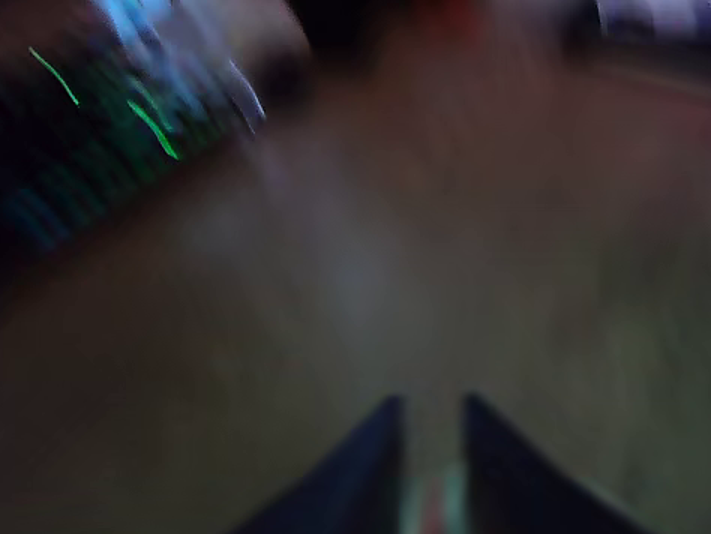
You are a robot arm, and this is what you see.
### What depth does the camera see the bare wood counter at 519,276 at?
Roughly 13.9 inches.

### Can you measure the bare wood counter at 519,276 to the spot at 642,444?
Roughly 4.2 inches.

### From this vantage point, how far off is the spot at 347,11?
Roughly 21.4 inches.

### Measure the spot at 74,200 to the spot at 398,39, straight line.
Roughly 11.4 inches.

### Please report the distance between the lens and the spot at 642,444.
Roughly 10.9 inches.

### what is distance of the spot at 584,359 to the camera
Roughly 12.3 inches.

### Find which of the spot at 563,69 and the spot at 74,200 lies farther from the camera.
The spot at 563,69.

